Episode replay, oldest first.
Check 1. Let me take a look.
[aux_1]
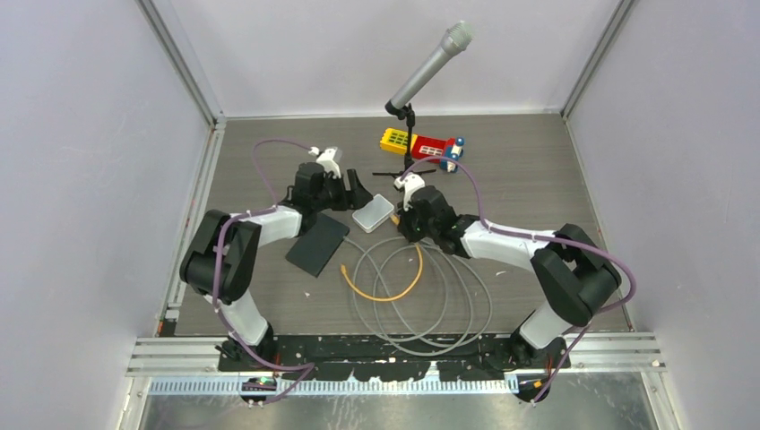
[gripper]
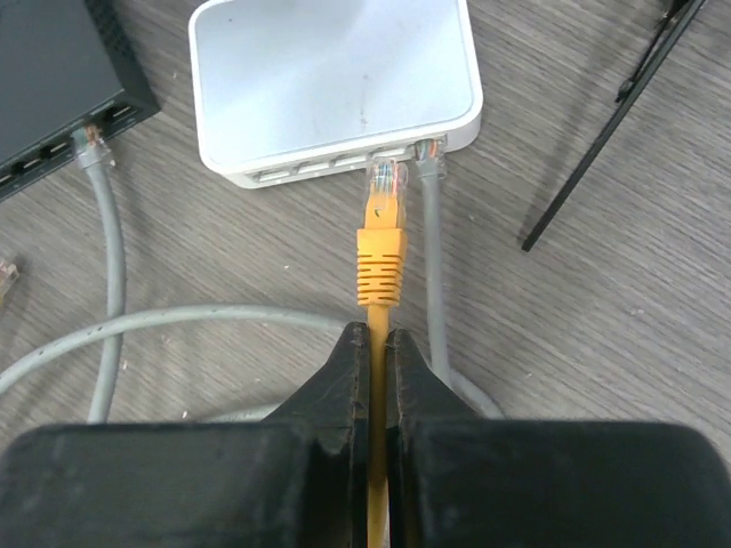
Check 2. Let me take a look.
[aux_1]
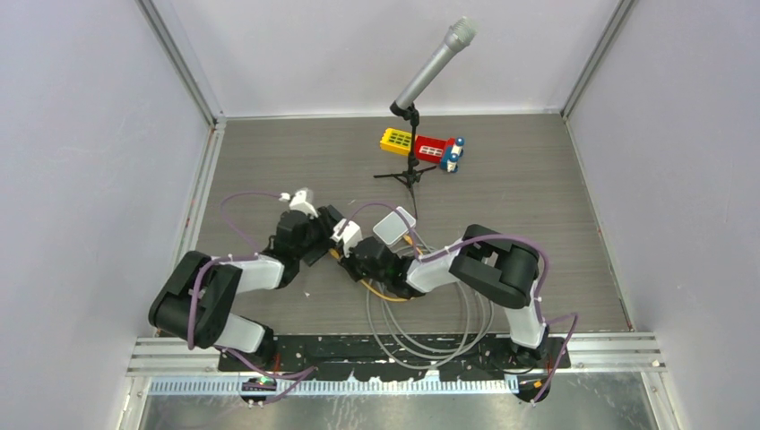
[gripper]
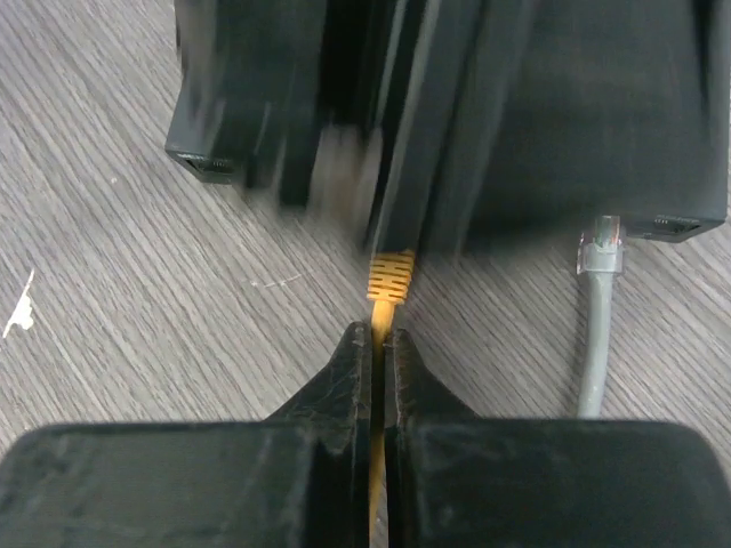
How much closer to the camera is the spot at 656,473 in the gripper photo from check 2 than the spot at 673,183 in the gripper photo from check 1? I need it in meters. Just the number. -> 0.149
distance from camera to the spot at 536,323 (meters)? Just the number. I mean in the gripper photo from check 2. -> 0.148
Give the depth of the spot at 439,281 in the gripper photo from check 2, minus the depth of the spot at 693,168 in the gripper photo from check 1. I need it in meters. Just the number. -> -0.025
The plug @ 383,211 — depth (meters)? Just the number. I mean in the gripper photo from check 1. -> 0.142
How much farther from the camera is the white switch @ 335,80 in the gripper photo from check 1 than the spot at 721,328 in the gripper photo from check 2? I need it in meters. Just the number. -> 0.034
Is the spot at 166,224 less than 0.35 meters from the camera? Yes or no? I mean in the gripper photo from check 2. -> Yes
